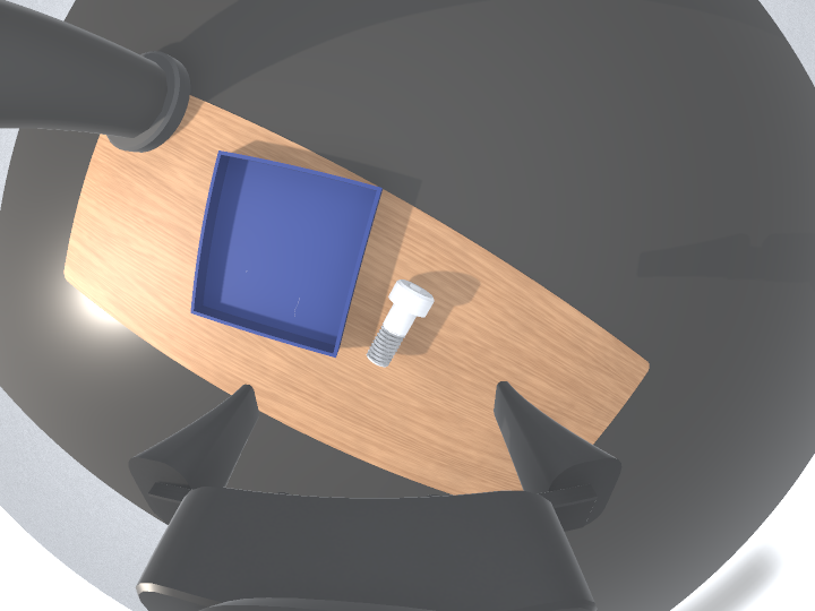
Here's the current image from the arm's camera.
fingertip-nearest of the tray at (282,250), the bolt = The bolt.
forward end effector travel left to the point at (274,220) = 14.9 cm.
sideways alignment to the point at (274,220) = Left 8.3 cm.
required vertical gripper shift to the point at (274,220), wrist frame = Up 6.1 cm.
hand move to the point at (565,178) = Right 14.5 cm, up 9.6 cm, forward 15.3 cm.
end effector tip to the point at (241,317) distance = 18.9 cm.
